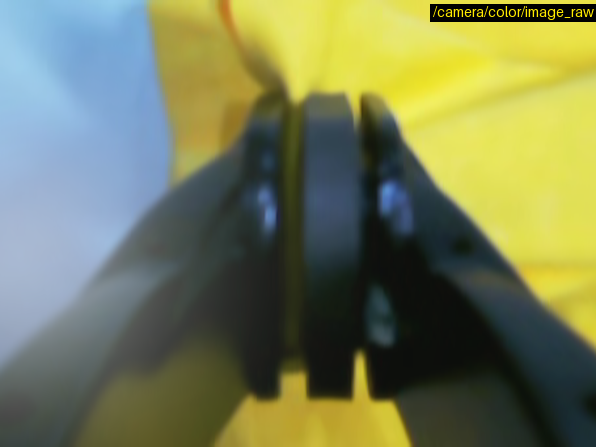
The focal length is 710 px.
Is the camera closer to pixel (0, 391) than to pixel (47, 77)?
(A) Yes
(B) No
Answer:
A
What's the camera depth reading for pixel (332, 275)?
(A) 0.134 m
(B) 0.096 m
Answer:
B
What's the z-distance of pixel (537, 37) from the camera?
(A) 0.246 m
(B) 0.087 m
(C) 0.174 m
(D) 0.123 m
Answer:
C
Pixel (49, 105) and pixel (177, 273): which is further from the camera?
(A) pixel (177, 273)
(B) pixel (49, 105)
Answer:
B
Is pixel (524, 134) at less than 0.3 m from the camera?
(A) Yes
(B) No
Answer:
A
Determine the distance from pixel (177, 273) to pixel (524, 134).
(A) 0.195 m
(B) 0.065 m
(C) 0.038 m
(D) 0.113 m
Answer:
D
